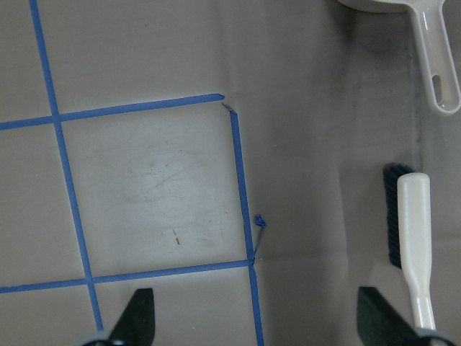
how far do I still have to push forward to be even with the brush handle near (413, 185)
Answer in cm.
about 25 cm
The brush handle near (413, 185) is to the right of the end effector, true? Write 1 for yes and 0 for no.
1
